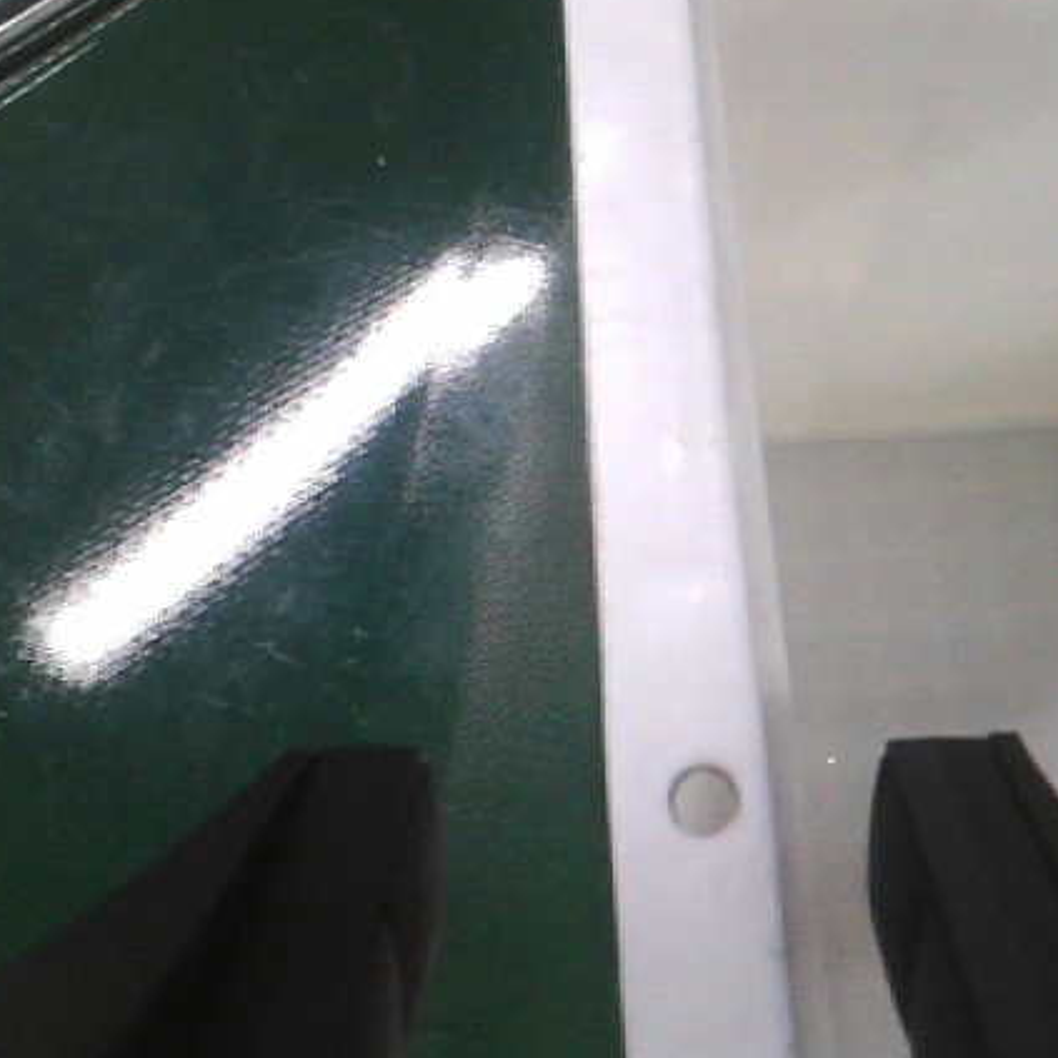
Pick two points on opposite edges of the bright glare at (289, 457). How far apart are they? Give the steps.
Physical size: about 18.4 cm
Edge pixels: (46, 664), (531, 252)
Size in pixels = sqrt((531 - 46)^2 + (664 - 252)^2) = 636 px
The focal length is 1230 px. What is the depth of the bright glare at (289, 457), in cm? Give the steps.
Distance = focal length * physical size / size in pixels = 1230 * 18.4 / 636 = 35.6 cm
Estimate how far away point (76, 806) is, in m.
0.327
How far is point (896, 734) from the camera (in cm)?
33.0
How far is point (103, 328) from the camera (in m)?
0.378
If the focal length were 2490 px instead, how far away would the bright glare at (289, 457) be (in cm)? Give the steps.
Distance = focal length * physical size / size in pixels = 2490 * 18.4 / 636 = 72.0 cm
